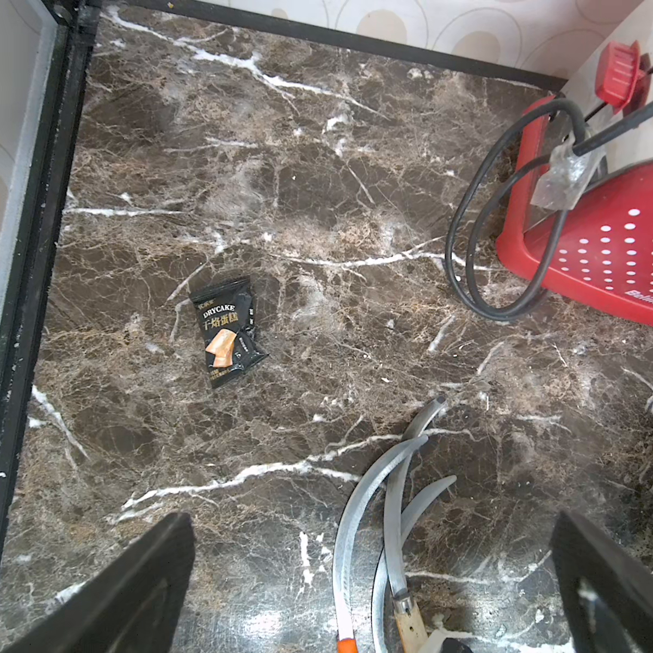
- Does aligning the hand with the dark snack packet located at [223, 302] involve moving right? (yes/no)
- no
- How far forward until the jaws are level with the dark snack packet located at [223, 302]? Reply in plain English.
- The gripper's remaining advance to be level with the dark snack packet located at [223, 302] is 22.1 cm.
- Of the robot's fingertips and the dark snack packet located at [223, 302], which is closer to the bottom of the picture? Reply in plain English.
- The robot's fingertips are nearer the bottom of the picture than the dark snack packet located at [223, 302].
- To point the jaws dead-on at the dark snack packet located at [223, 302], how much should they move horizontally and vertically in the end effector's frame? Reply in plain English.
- The sideways and vertical offset from the gripper's axis to the dark snack packet located at [223, 302] is 12.6 cm to the left and 3.5 cm down.
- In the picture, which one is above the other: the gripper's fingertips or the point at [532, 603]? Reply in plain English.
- The gripper's fingertips appear above the point at [532, 603] in the picture.
